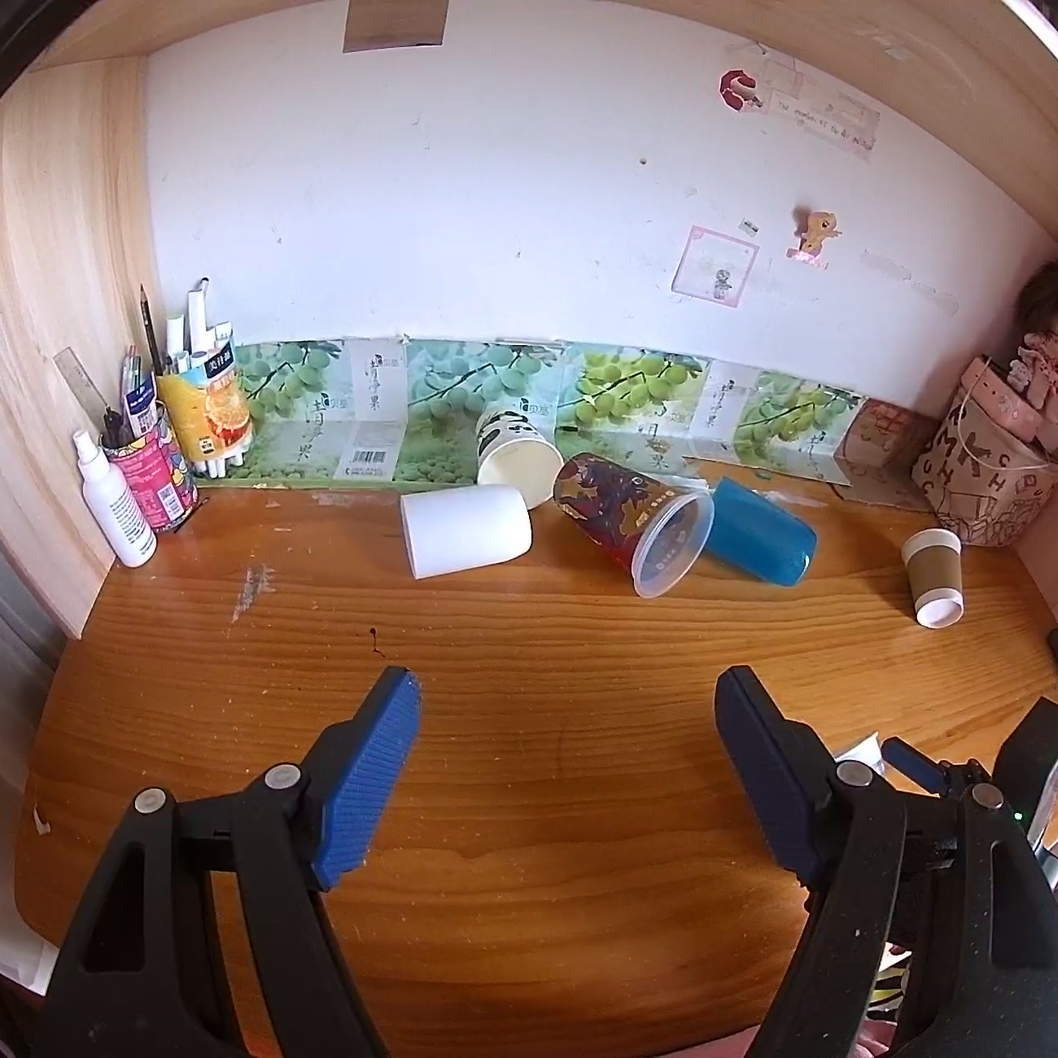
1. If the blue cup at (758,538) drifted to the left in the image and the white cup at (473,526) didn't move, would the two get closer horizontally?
Yes.
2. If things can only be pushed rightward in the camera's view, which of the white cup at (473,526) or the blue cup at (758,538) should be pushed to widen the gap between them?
The blue cup.
